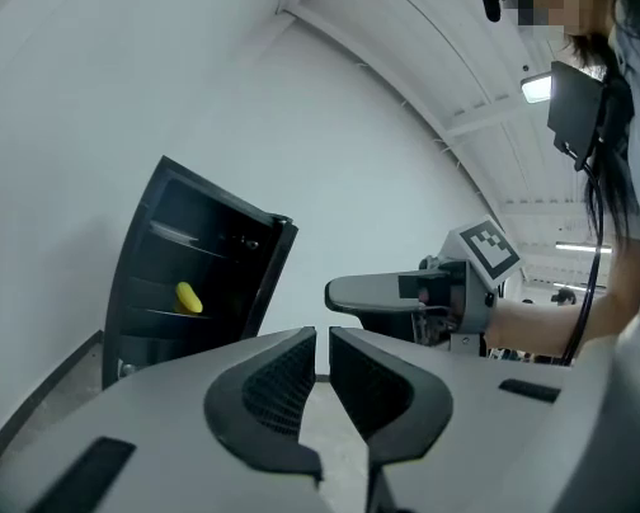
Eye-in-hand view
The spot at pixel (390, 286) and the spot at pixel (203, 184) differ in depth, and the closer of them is the spot at pixel (390, 286).
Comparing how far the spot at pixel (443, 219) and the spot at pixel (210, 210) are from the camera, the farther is the spot at pixel (443, 219).
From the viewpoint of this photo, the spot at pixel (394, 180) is 154.8 cm away.
